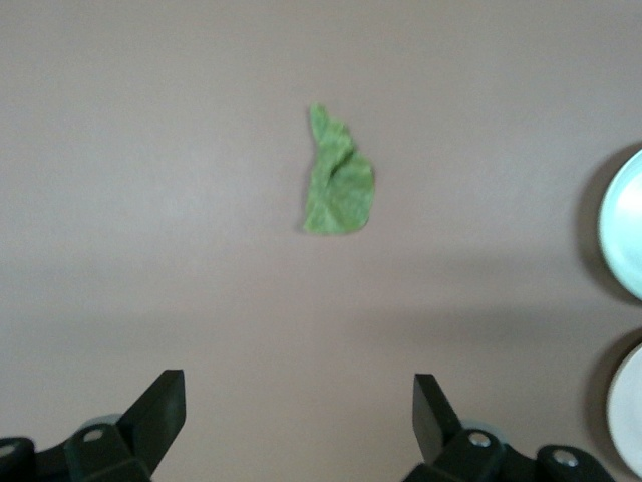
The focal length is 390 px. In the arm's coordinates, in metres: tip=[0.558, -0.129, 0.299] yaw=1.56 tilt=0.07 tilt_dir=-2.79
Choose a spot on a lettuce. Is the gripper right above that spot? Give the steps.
Lettuce: at (339, 187)
Where the gripper would land: (322, 291)
Error right in the image ≈ 0.023 m
Error up in the image ≈ 0.122 m
Image right, in the arm's axes = (cos(yaw), sin(yaw)) = (cos(1.56), sin(1.56)) = (0.011, 1.000)
Image up, in the arm's axes = (-sin(yaw), cos(yaw)) = (-1.000, 0.011)
Move = error right × image right + error up × image up = 0.023 × (0.011, 1.000) + 0.122 × (-1.000, 0.011) = (-0.122, 0.024) m
Goal = tip + move = (0.558, -0.129) + (-0.122, 0.024) = (0.436, -0.105) m
Distance to move = √((-0.122)² + 0.024²) = 0.124 m
Lined up (within 0.02 m)? 0.124 ≥ 0.02, so no
